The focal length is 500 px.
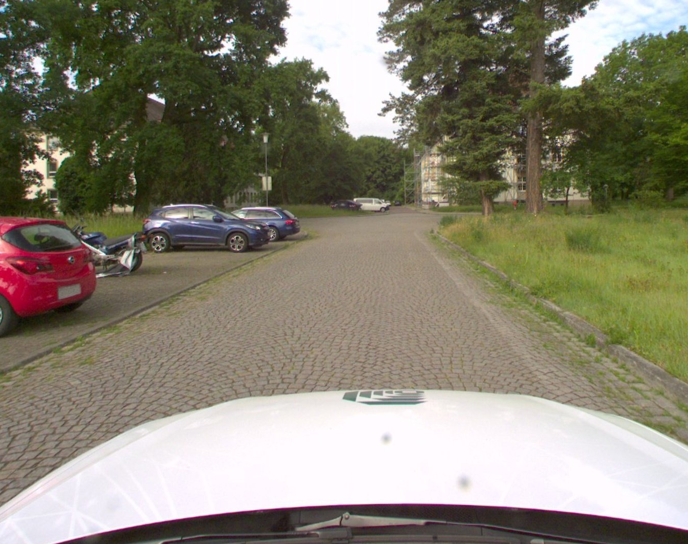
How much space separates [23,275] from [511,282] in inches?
297

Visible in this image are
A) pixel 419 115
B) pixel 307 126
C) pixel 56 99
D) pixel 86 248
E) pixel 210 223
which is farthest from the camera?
pixel 307 126

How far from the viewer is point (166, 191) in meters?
54.6

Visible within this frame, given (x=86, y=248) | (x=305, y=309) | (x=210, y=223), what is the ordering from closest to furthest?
1. (x=305, y=309)
2. (x=86, y=248)
3. (x=210, y=223)

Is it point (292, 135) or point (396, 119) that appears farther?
point (292, 135)

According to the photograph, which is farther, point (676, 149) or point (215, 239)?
point (676, 149)

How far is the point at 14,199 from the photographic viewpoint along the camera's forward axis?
37214 millimetres

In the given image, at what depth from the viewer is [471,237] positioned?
16854 mm

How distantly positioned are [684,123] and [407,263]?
30157mm

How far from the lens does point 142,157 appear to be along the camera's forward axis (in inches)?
1311

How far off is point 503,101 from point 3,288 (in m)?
25.8

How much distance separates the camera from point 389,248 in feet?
53.5

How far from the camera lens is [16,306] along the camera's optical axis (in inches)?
259

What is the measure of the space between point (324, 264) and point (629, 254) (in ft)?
23.3

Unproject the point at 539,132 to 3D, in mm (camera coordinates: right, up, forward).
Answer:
(10805, 7520, 25918)

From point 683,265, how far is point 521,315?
188 inches

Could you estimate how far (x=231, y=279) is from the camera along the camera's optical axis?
35.9ft

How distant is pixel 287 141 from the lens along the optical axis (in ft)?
219

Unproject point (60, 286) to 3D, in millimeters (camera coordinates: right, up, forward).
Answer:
(-3761, -161, 7033)

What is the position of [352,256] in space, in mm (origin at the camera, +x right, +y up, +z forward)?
(315, 487, 14322)

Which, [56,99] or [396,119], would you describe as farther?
[396,119]

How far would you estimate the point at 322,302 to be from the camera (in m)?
7.63

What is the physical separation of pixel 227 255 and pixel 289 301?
8.58 metres
